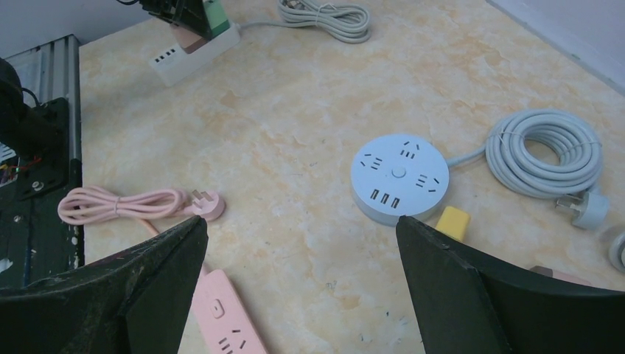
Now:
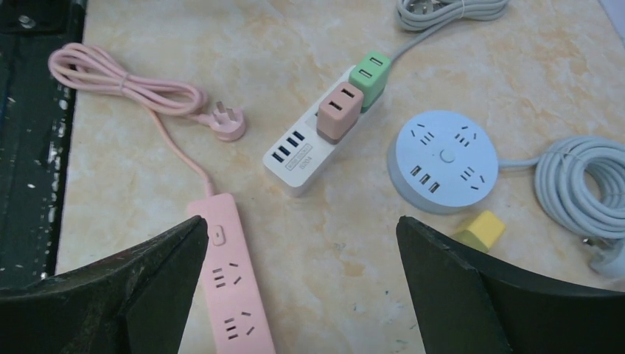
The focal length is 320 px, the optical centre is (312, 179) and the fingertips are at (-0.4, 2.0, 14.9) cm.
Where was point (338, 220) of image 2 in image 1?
[324, 262]
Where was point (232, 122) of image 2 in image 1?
[210, 202]
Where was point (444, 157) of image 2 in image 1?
[396, 174]
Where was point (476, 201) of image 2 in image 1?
[437, 202]
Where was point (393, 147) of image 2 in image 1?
[350, 181]
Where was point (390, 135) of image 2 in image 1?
[347, 172]
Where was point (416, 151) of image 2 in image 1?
[369, 178]
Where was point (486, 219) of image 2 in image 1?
[449, 214]
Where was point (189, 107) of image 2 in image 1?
[172, 206]
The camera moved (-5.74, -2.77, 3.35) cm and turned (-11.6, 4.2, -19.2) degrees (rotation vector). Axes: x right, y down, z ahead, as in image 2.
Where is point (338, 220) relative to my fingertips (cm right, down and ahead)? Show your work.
Match in image 1: (324, 262)
Lens distortion: small
With the camera's turn undone = (324, 262) rotated by (11.6, -4.2, 19.2) degrees = (284, 192)
Disparity in x = 284 − 338 = -54 px
Pixels from centre = 284 − 312 = -28 px
Depth = (focal length × move right − pixels from centre × move ahead) ÷ disparity = (320 × (-5.74) − (-28) × 3.35) ÷ (-54) = (-1836.8 − (-93.8)) ÷ (-54) = -1743 ÷ (-54) = 32.3 cm
Right of the camera = (x − centre x) × depth ÷ focal length = (338 − 312) × 32.3 ÷ 320 = 2.6 cm
Down from the camera = (y − centre y) × depth ÷ focal length = (220 − 179) × 32.3 ÷ 320 = 4.1 cm
Offset = (right, down, depth) − fingertips = (2.6, 4.1, 32.3) − (-0.4, 2.0, 14.9) = (3.0, 2.1, 17.4) cm
Between the fingers? no
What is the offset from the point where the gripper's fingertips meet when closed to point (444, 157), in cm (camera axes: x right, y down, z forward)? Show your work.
Match in image 1: (396, 174)
Lens distortion: small
With the camera's turn undone = (396, 174) rotated by (11.6, -4.2, 19.2) degrees = (381, 134)
Disparity in x = 381 − 444 = -63 px
Pixels from centre = 381 − 312 = 69 px
Depth = (focal length × move right − pixels from centre × move ahead) ÷ disparity = (320 × (-5.74) − 69 × 3.35) ÷ (-63) = (-1836.8 − 231.15) ÷ (-63) = -2067.95 ÷ (-63) = 32.8 cm
Right of the camera = (x − centre x) × depth ÷ focal length = (444 − 312) × 32.8 ÷ 320 = 13.5 cm
Down from the camera = (y − centre y) × depth ÷ focal length = (157 − 179) × 32.8 ÷ 320 = -2.3 cm
Offset = (right, down, depth) − fingertips = (13.5, -2.3, 32.8) − (-0.4, 2.0, 14.9) = (13.9, -4.3, 17.9) cm
Between the fingers? no
